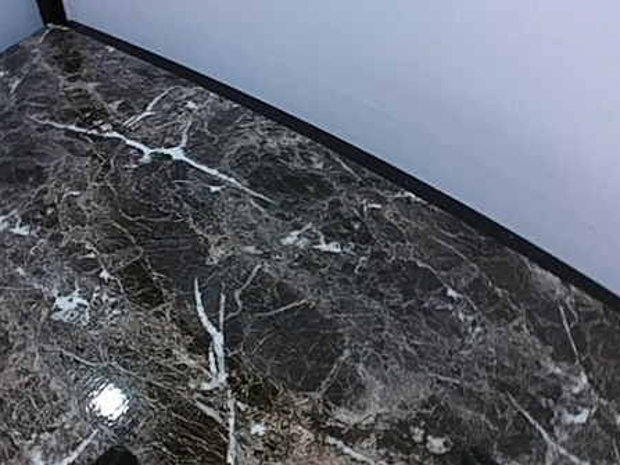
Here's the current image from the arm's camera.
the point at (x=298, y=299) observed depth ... 32.0cm.
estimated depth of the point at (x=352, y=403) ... 27.8cm.
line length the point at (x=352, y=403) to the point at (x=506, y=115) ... 22.8cm.
